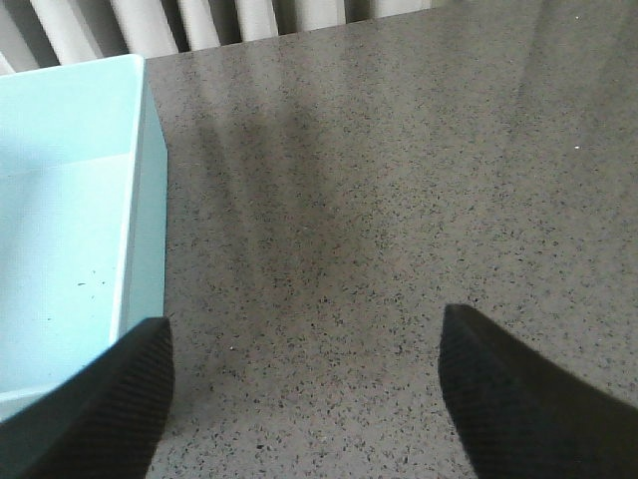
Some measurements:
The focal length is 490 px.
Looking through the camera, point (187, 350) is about 35cm away.
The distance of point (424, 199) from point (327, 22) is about 36cm.
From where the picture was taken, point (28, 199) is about 47cm away.
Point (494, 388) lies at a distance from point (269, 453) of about 25cm.
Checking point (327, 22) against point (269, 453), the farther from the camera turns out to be point (327, 22).
